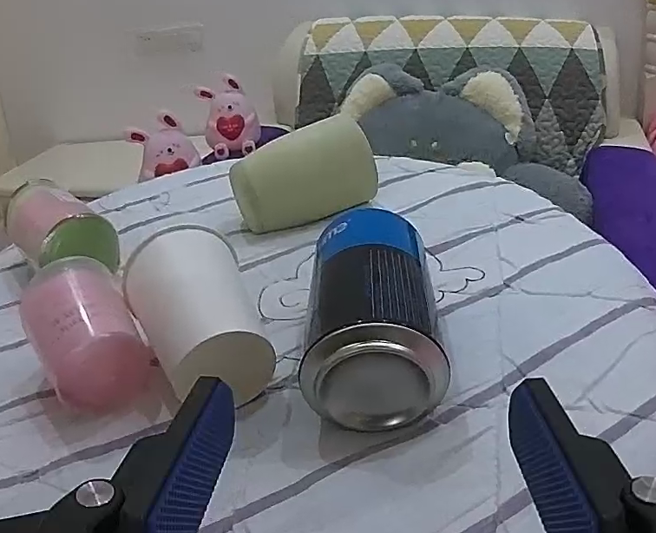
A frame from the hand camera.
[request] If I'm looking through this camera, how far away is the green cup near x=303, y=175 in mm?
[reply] ~393 mm
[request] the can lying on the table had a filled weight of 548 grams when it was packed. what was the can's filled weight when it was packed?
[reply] it was 548 grams.
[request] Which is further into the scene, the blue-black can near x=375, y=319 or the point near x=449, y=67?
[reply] the point near x=449, y=67
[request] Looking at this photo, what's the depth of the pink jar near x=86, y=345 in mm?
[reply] ~236 mm
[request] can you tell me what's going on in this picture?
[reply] a gripper is reaching toward a table where a can, a couple of cups and some pink containers are lying on their sides, with a big grey plush toy and pink rabbit figures behind.
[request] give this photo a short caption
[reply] tipped-over cups and a can on a table
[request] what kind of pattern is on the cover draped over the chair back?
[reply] triangles and diamonds
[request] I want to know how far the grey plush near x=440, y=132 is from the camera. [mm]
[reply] ~909 mm
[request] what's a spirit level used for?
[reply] it's used to check whether a surface is perfectly horizontal or vertical.
